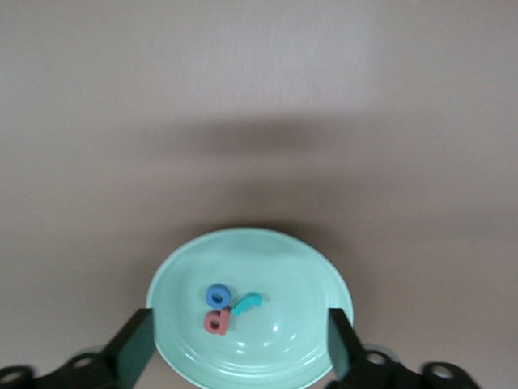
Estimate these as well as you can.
Which way to the plate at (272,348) from the tool tip, left or right?
(A) right
(B) left
Answer:
(A) right
If I want the jaws centered on the plate vertically in the wrist view, how far up or down do I go?
(A) 11.3 centimeters up
(B) 11.3 centimeters down
Answer:
(B) 11.3 centimeters down
Would the plate remain out ahead of the end effector after it moves 30 centimeters forward?
(A) No
(B) Yes
Answer:
(A) No
